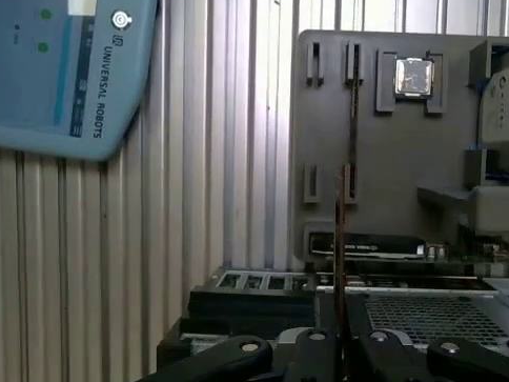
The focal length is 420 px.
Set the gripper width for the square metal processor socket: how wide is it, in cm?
It measures about 3.6 cm.

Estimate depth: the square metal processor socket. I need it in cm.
I'd estimate 37.4 cm.

